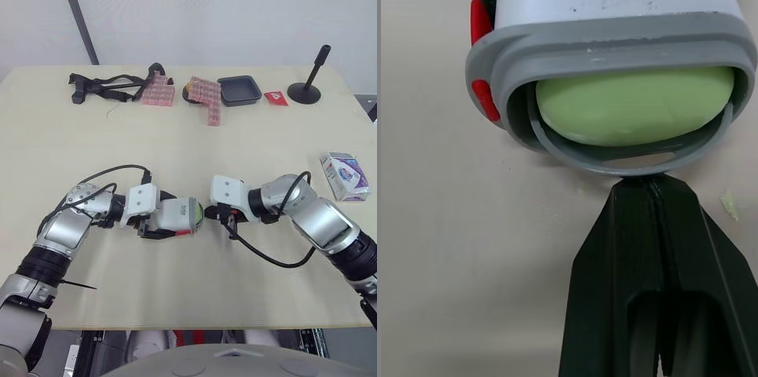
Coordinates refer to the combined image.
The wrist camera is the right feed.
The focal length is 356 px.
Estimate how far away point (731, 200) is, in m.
0.112
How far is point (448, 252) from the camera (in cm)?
11.3
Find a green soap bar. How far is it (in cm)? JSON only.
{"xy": [637, 107], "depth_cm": 8.2}
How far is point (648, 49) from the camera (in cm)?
7.8
